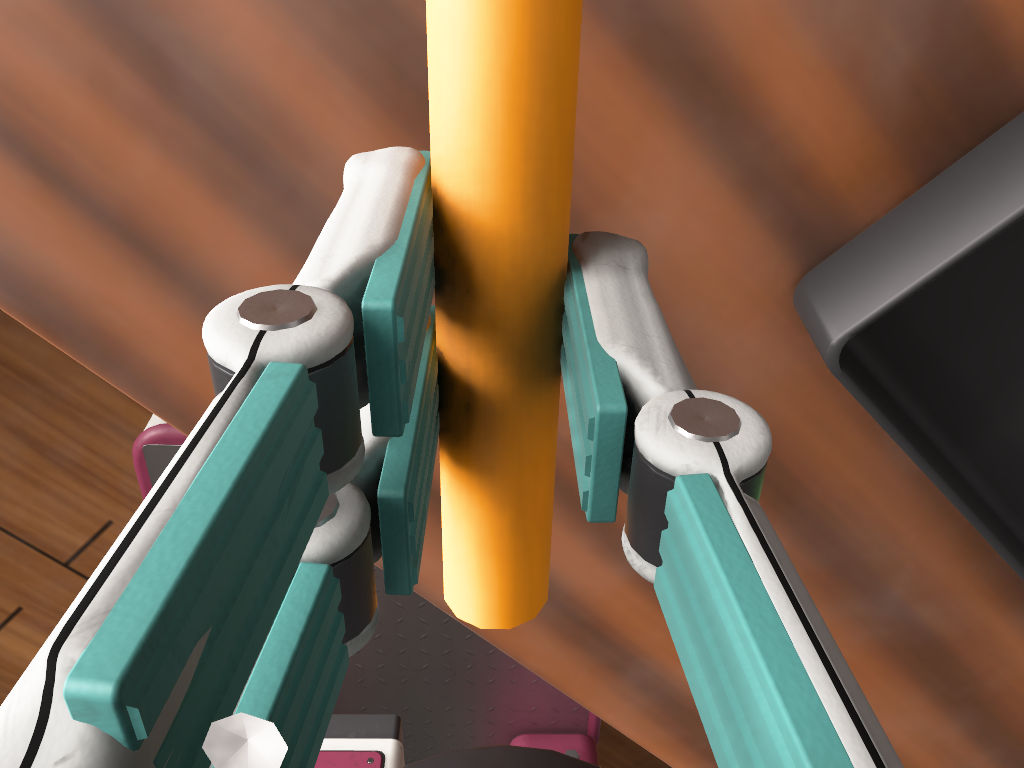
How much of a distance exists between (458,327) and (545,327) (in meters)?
0.013

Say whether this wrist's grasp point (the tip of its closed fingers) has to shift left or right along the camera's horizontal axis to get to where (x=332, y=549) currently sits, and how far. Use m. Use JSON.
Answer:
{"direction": "left", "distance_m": 0.018}

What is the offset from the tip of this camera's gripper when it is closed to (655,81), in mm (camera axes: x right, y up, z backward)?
(36, 66, -86)

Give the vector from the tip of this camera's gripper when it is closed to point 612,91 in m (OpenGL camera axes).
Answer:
(0.026, 0.064, -0.088)

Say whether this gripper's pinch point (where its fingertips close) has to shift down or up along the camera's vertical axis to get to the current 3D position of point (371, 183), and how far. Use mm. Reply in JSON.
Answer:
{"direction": "up", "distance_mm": 20}

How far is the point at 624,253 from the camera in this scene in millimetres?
134

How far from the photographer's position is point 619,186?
0.233 metres

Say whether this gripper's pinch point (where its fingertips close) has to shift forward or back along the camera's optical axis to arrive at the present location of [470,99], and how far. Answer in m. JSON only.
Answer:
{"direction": "back", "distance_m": 0.020}

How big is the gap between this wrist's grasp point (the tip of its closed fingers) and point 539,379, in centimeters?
0.9

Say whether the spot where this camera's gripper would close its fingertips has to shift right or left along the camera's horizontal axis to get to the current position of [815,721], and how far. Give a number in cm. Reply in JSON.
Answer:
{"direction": "right", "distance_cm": 2.5}

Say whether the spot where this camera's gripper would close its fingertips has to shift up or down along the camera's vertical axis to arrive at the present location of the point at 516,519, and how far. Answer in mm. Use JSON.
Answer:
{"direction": "down", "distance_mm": 29}

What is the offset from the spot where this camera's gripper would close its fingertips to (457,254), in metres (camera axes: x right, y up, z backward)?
(-0.006, 0.011, 0.007)

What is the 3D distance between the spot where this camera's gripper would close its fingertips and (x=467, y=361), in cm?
0.6

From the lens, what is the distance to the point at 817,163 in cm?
23.1

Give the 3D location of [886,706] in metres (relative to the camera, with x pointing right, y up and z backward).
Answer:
(0.145, -0.125, -0.351)

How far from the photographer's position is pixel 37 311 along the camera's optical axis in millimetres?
252

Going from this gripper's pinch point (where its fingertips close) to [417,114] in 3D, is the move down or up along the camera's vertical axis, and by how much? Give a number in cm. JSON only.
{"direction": "up", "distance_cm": 6.0}

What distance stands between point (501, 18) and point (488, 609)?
99mm

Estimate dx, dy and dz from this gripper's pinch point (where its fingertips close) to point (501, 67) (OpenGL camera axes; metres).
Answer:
(0.001, 0.032, 0.023)
